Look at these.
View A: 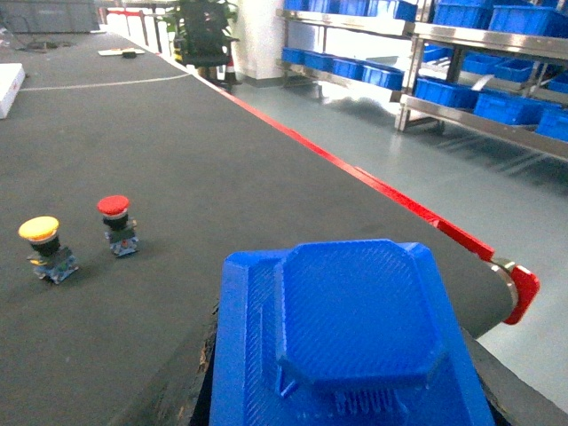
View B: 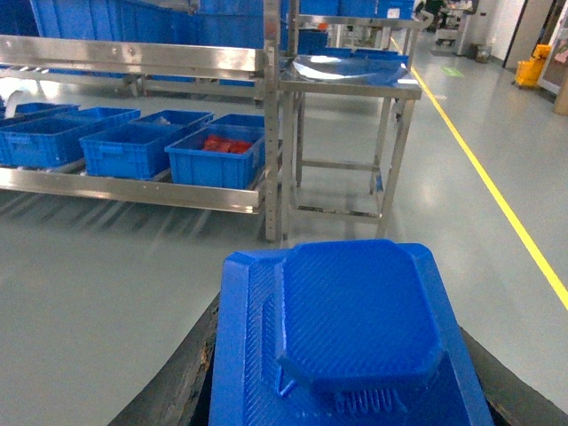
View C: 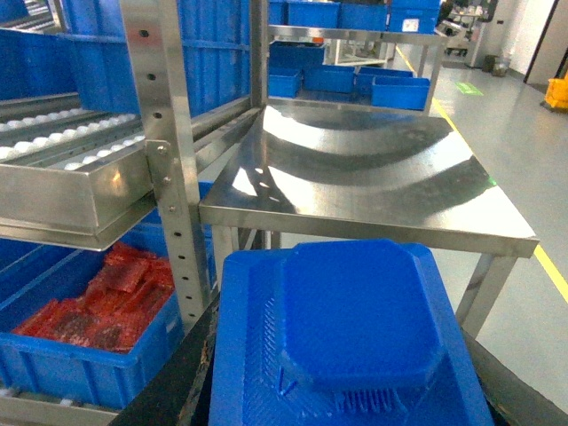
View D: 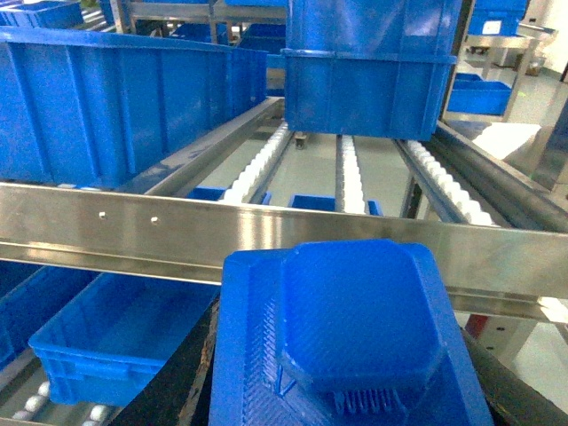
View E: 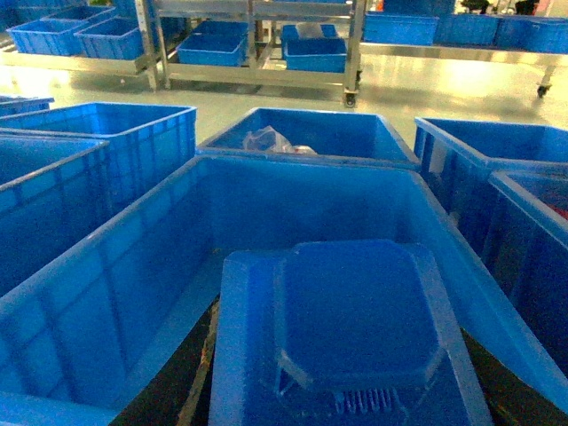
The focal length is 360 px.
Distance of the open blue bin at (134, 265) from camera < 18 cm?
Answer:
No
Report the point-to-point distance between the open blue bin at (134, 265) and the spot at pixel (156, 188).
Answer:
9.6 cm
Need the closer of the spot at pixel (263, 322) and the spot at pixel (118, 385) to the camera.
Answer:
The spot at pixel (263, 322)
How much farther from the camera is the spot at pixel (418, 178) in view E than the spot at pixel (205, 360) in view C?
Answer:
40.8 cm
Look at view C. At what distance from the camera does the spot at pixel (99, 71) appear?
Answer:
82.9 cm
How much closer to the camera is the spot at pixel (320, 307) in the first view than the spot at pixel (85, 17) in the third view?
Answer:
72.0 cm
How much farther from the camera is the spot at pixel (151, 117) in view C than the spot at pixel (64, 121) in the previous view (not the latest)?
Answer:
8.0 cm
